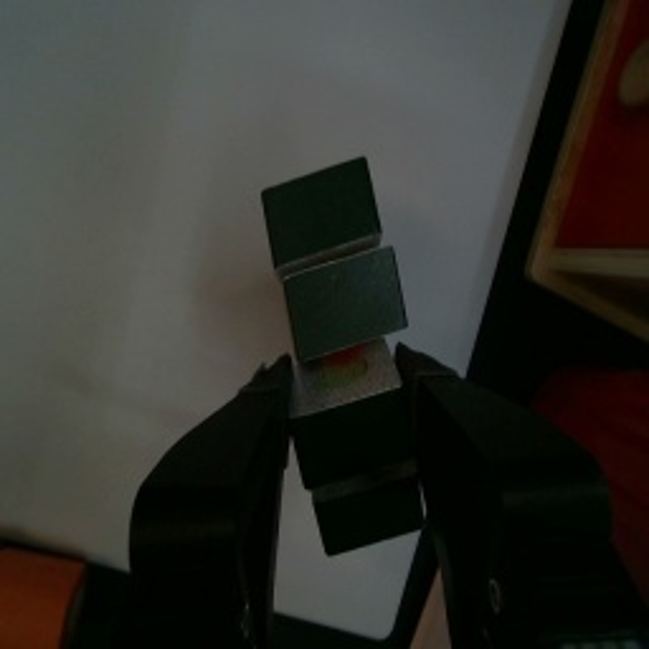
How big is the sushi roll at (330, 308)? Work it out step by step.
Real span ≈ 3.2 cm
Endpoints: (290, 321), (399, 286)
Span in pixels = √((399 - 290)² + (321 - 286)²) = 114 px
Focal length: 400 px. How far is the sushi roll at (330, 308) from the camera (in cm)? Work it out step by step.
Depth = focal length × real span / span in pixels = 400 × 3.2 / 114 = 11.2 cm
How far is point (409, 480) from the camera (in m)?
0.12
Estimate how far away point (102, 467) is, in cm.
21.5
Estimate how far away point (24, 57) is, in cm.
18.6
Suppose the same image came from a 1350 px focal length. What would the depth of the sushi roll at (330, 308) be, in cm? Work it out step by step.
Depth = focal length × real span / span in pixels = 1350 × 3.2 / 114 = 37.9 cm
